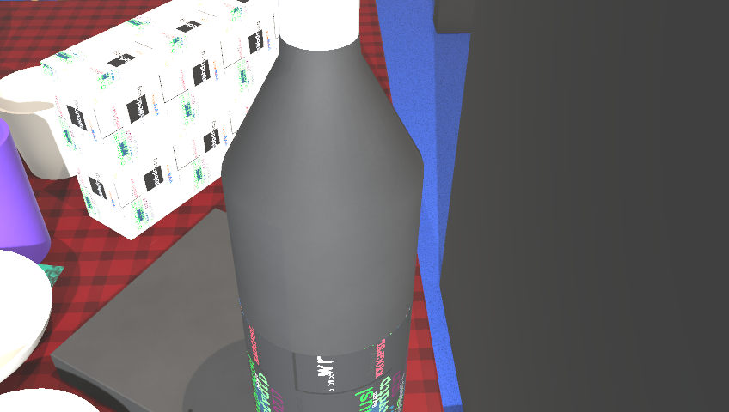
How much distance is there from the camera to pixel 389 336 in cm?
33.4

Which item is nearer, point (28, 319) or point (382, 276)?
point (382, 276)

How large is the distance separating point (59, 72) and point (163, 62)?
0.077m

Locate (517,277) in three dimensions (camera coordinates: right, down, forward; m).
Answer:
(0.179, 0.084, 0.825)

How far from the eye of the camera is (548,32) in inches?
27.04

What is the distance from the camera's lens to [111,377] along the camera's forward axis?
18.18 inches

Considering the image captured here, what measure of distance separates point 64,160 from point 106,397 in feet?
0.890

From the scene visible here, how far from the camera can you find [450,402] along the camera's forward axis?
119.5cm

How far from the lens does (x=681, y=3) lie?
43.3 centimetres

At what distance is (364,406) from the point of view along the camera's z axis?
1.170 ft

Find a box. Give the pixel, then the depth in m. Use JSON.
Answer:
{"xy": [160, 103], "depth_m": 0.568}

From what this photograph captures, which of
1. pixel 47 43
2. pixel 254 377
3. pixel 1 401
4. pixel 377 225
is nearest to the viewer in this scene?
pixel 377 225

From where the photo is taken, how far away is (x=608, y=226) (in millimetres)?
554

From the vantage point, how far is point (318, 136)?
264mm

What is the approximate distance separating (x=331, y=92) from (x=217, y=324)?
0.928 ft

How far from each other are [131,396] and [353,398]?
179 millimetres

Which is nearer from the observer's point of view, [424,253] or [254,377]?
[254,377]

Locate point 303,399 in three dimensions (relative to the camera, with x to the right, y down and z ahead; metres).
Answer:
(-0.030, 0.096, 0.347)
